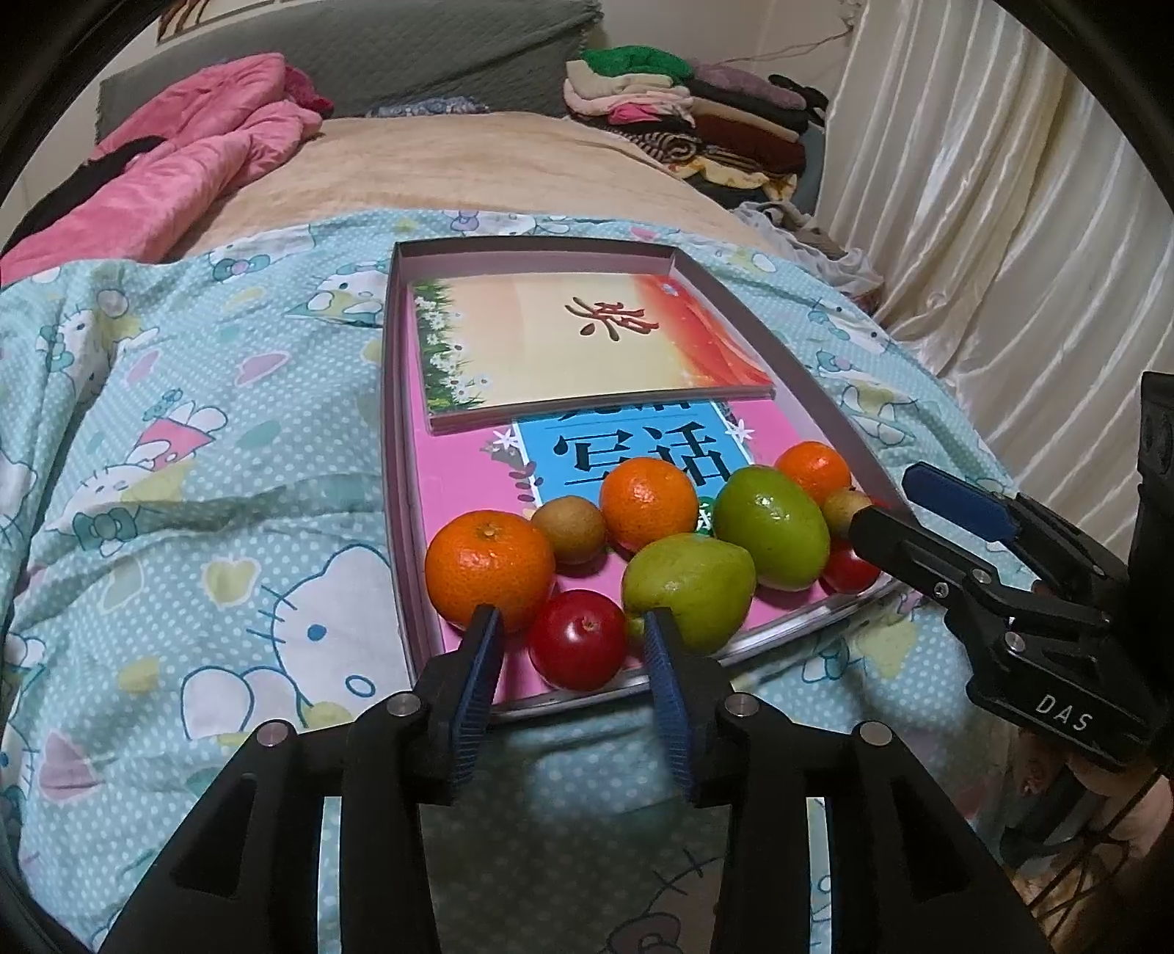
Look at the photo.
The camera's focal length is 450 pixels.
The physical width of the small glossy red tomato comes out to 1 in.
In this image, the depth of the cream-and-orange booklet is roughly 9 in.
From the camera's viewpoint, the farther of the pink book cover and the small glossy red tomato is the pink book cover.
